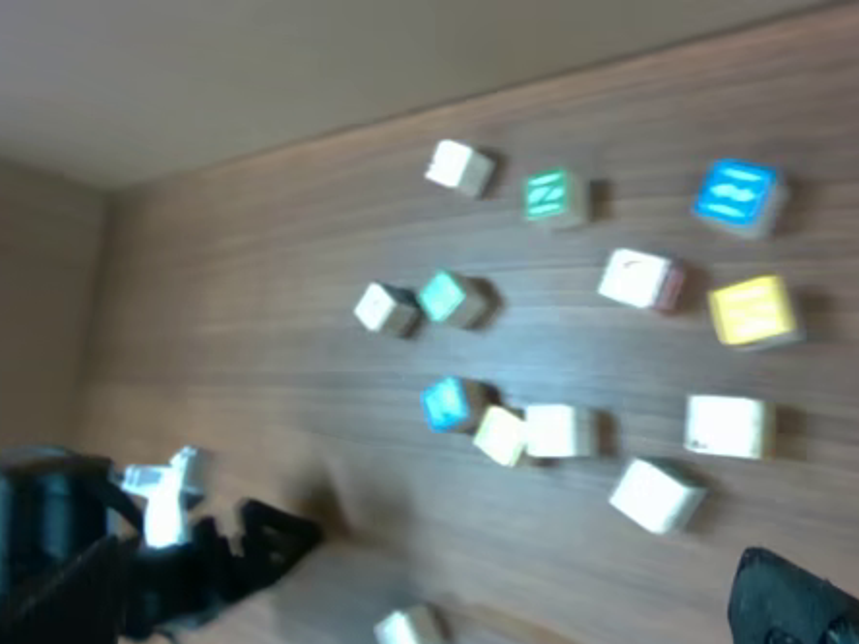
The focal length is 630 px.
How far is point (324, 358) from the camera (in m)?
0.56
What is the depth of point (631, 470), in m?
0.34
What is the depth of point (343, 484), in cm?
52.8
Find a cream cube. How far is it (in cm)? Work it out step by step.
Position in the image: (656, 496)
Opposite edges: (623, 476), (688, 517)
Apparent size = sqrt((688 - 623)^2 + (517 - 476)^2) = 77 px
Actual size: about 3.9 cm
Depth = focal length * actual size / apparent size = 630 * 3.9 / 77 = 31.9 cm
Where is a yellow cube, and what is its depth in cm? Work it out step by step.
Position in the image: (751, 306)
Opposite edges: (746, 280), (763, 346)
Apparent size = sqrt((763 - 746)^2 + (346 - 280)^2) = 68 px
Actual size: about 3.4 cm
Depth = focal length * actual size / apparent size = 630 * 3.4 / 68 = 31.5 cm
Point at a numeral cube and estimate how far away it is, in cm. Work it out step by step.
Position in the image: (459, 171)
Opposite edges: (432, 156), (488, 179)
Apparent size = sqrt((488 - 432)^2 + (179 - 156)^2) = 61 px
Actual size: about 4.4 cm
Depth = focal length * actual size / apparent size = 630 * 4.4 / 61 = 45.4 cm
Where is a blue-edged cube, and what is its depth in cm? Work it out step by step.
Position in the image: (741, 194)
Opposite edges: (704, 183), (779, 211)
Apparent size = sqrt((779 - 704)^2 + (211 - 183)^2) = 80 px
Actual size: about 4.0 cm
Depth = focal length * actual size / apparent size = 630 * 4.0 / 80 = 31.5 cm
